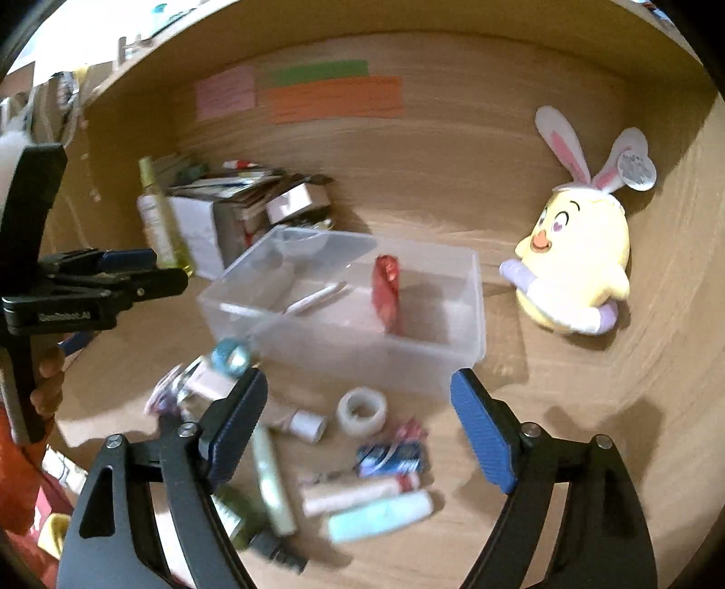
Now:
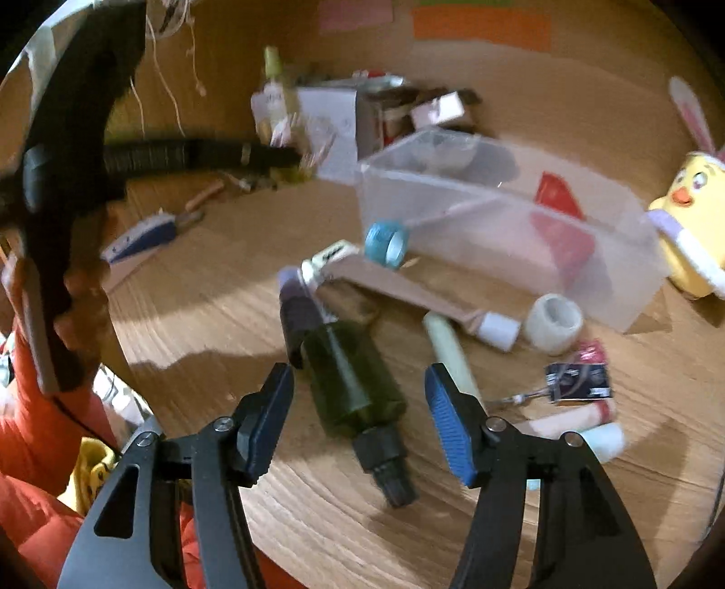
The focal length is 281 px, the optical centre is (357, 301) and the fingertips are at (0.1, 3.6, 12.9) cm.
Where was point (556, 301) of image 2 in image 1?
[359, 397]
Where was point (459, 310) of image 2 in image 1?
[279, 412]
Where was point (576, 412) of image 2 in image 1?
[371, 487]
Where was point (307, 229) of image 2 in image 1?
[182, 339]
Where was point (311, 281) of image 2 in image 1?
[176, 397]
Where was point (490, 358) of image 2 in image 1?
[307, 446]
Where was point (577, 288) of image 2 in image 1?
[401, 370]
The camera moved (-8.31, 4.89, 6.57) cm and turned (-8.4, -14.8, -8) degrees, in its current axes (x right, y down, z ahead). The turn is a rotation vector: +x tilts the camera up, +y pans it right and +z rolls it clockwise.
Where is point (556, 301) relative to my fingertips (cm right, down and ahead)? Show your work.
Same point in image 1: (359, 397)
Lens distortion: too large to triangulate
Depth by eye ~ 15.5 cm
Right of the camera ~ 13.5 cm
Down from the camera ~ 0.1 cm
From the fingertips = (right, down, depth) - fingertips = (13.5, 0.1, 15.5) - (0.1, 3.6, 12.9) = (13.4, -3.5, 2.6) cm
Between the fingers? no
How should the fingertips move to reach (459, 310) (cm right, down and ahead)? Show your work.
Same point in image 1: (279, 412)
Lens distortion: too large to triangulate
Depth by eye ~ 16.9 cm
Right of the camera ~ 6.5 cm
Down from the camera ~ 0.6 cm
From the fingertips = (right, down, depth) - fingertips = (6.5, 0.6, 16.9) - (0.1, 3.6, 12.9) = (6.4, -3.0, 4.0) cm
Between the fingers? no
